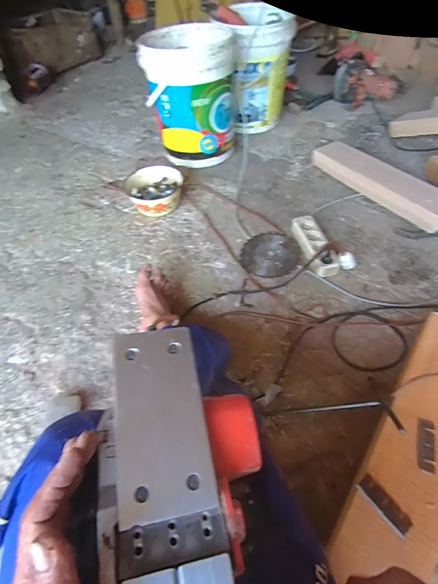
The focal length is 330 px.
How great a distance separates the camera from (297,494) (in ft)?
1.868

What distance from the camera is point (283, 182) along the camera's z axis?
113.9cm

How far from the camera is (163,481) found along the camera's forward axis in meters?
0.259

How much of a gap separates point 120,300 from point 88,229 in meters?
0.312

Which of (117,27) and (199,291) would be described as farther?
(117,27)

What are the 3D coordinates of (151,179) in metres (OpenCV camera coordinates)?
(-0.228, -0.379, 1.107)

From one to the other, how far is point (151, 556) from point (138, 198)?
94.6 cm

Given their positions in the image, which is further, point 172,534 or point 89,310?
point 89,310

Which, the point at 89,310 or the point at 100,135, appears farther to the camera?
the point at 100,135

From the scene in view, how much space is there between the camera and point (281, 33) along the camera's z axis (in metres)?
1.126

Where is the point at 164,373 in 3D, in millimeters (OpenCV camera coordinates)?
(-51, 75, 304)

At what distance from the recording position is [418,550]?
1.523 ft

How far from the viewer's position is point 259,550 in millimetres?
299

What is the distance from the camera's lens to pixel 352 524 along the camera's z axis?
48.5 cm

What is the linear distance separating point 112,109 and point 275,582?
1840 millimetres

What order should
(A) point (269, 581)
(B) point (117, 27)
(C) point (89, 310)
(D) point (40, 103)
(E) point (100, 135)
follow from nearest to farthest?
(A) point (269, 581) < (C) point (89, 310) < (E) point (100, 135) < (D) point (40, 103) < (B) point (117, 27)

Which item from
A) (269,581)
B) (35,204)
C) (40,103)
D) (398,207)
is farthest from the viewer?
(40,103)

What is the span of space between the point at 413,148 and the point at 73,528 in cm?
141.4

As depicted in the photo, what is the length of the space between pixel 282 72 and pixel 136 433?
1379mm

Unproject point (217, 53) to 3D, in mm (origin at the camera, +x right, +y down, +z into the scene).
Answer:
(-5, -699, 965)

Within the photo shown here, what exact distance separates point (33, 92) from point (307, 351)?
75.38 inches

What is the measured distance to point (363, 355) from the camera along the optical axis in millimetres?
732

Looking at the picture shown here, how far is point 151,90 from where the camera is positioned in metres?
1.059
